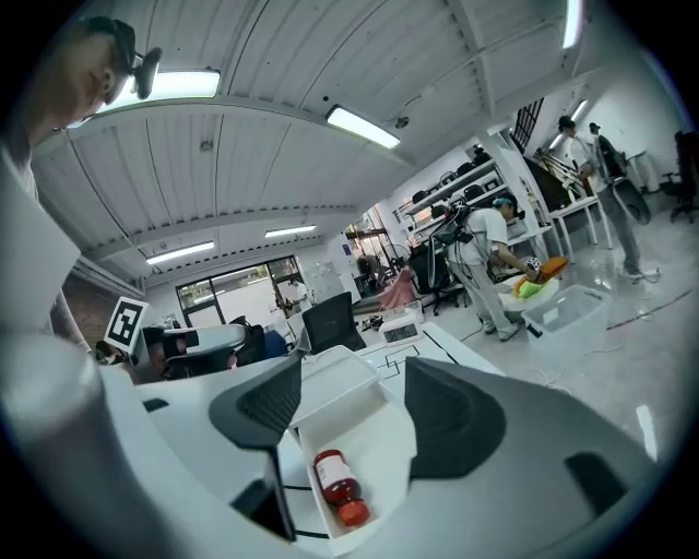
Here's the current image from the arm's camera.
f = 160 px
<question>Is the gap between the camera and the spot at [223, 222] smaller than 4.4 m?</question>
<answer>yes</answer>
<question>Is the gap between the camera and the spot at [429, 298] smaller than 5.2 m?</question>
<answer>yes</answer>
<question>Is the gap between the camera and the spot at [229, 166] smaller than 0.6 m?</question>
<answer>no</answer>
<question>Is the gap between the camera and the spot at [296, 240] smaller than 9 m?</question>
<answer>yes</answer>
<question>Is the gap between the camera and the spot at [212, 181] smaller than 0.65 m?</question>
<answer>no</answer>
